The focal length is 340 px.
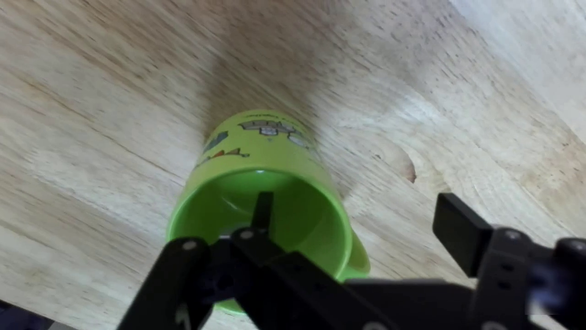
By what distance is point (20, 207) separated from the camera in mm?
241

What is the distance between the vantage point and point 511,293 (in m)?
0.082

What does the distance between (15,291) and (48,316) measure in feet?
0.114

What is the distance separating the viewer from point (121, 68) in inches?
8.18

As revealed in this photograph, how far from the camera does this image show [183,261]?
4.00 inches

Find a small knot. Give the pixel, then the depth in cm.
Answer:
[409, 172], 25.4 cm

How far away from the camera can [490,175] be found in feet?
0.857

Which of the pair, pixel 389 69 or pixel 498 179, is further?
pixel 498 179

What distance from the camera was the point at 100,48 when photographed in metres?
0.202

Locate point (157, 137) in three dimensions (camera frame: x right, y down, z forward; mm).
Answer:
(-93, -20, 227)

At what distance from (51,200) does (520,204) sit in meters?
0.361

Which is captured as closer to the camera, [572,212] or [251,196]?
[251,196]

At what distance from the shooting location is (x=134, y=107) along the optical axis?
0.715 feet

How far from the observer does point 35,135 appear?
0.221 meters

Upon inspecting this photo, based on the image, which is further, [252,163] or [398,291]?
[252,163]

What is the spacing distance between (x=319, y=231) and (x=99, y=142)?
6.22 inches

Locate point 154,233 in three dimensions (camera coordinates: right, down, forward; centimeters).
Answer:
(-10.8, 5.1, 25.9)

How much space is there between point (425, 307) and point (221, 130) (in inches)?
5.85
